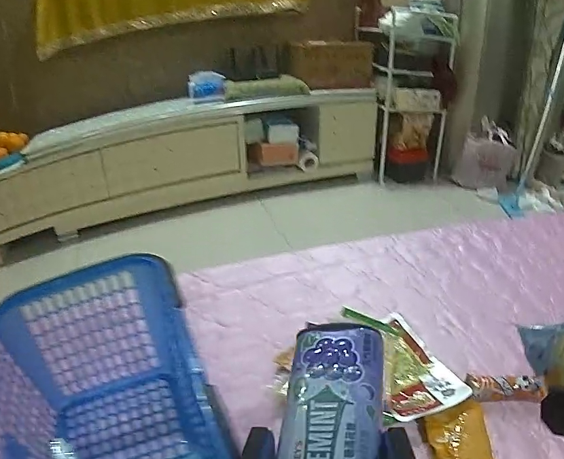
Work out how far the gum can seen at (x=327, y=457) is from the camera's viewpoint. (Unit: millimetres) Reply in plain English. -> The distance between the lens and the gum can seen at (x=327, y=457) is 93 millimetres.
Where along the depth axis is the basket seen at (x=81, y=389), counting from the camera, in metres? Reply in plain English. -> The depth of the basket seen at (x=81, y=389) is 0.37 metres.
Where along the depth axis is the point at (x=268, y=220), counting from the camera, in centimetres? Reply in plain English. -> The camera is separated from the point at (x=268, y=220) by 159 centimetres.
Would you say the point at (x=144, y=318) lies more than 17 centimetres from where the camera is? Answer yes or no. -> yes
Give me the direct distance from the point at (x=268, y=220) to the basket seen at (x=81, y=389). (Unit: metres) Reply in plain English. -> Taking depth into account, the point at (x=268, y=220) and the basket seen at (x=81, y=389) are 1.25 metres apart.
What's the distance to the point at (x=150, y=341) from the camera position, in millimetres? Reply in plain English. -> From the lens, the point at (x=150, y=341) is about 386 millimetres away.
